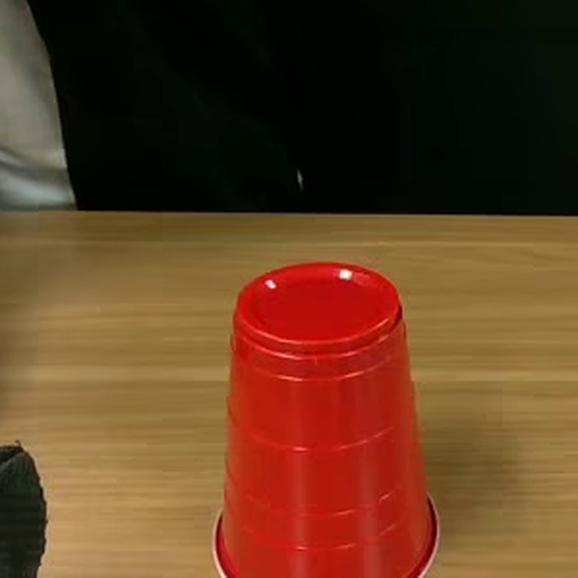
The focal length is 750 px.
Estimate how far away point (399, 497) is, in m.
0.290
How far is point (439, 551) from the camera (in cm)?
31.6
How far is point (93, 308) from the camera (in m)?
0.497
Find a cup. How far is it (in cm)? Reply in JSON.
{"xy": [325, 538], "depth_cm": 27.8}
